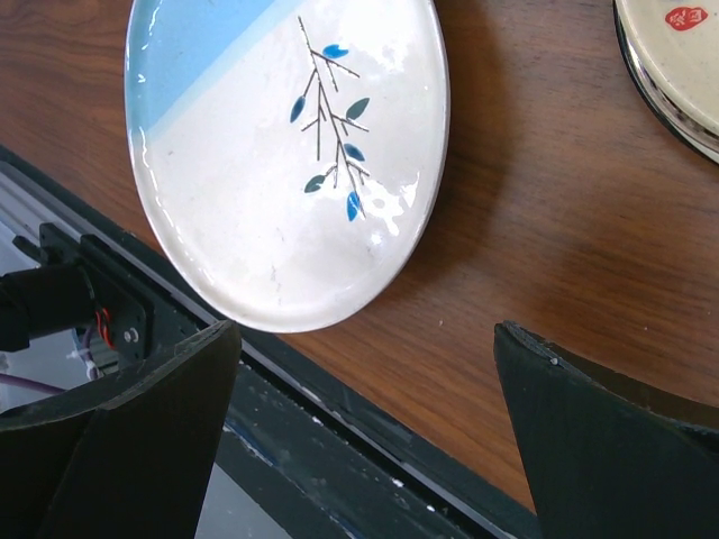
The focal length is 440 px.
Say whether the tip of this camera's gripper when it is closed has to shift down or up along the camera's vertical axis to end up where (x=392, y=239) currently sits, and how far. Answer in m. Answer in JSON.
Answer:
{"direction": "up", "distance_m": 0.033}

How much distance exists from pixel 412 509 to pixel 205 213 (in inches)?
8.41

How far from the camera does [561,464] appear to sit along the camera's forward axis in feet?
0.321

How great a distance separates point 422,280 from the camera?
22.9 centimetres

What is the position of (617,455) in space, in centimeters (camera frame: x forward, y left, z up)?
(7.6, -4.3, -3.1)

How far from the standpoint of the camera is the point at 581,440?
8.9 cm

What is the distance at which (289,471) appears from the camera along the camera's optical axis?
319 mm

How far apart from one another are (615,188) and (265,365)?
9.83 inches

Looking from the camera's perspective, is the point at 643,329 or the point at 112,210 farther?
the point at 112,210

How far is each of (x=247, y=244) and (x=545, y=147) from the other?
155mm

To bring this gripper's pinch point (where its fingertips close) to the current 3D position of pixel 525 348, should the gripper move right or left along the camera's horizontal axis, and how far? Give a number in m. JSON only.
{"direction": "right", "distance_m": 0.044}

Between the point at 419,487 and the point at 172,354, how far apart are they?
0.663 feet

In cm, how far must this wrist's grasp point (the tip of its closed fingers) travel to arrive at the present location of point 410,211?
5.7

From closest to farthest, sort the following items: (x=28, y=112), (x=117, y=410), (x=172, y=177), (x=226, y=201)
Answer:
1. (x=117, y=410)
2. (x=226, y=201)
3. (x=172, y=177)
4. (x=28, y=112)

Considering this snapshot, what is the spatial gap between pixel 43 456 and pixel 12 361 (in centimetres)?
73.4

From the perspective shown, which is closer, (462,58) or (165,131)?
(462,58)

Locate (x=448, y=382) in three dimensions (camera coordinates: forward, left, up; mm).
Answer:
(233, -42, -56)

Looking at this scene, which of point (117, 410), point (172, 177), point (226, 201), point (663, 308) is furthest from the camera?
point (172, 177)

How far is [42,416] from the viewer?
6.9 cm

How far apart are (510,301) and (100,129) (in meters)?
0.368

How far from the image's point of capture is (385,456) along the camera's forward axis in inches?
10.77

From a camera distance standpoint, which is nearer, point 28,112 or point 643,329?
point 643,329

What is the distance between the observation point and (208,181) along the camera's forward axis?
247 millimetres

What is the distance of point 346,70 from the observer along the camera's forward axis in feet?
0.607

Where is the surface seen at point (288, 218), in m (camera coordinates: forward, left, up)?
(0.221, 0.040, 0.029)

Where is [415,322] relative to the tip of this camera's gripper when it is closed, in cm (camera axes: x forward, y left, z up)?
(8.8, -2.6, -0.7)

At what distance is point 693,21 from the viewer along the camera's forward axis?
12.7cm
